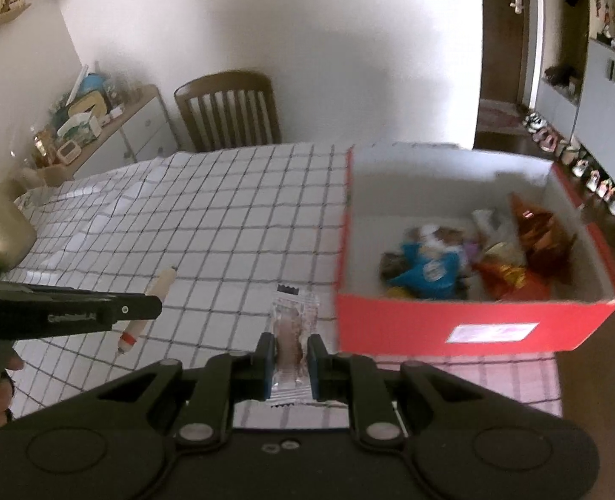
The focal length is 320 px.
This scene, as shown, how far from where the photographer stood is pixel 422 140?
3.881 ft

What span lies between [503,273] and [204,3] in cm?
120.0

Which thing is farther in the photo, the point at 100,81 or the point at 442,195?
the point at 100,81

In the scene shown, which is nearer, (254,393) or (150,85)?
(254,393)

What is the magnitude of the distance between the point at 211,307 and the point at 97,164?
786 mm

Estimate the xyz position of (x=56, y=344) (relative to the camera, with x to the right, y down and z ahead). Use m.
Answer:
(-0.372, 0.136, 0.346)

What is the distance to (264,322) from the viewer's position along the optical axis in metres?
0.338

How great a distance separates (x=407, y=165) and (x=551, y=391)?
305 millimetres

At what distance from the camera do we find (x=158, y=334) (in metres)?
0.344

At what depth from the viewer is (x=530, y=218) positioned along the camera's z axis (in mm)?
272

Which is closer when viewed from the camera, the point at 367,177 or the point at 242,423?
the point at 242,423

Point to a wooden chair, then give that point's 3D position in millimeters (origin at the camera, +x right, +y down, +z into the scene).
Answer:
(230, 109), at (-296, -558, 1136)

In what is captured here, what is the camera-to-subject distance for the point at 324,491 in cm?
4.0

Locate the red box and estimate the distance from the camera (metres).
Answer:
(447, 322), 0.225 metres

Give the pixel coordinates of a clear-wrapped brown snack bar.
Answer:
[292, 339]

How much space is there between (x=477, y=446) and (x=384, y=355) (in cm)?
25.8

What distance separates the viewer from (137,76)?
1.049 m

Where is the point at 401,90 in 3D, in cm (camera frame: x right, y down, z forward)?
(35.4, -59.7, 103.8)

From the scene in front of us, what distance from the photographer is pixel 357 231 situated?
1.343 ft

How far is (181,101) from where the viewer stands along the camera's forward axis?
1096 mm
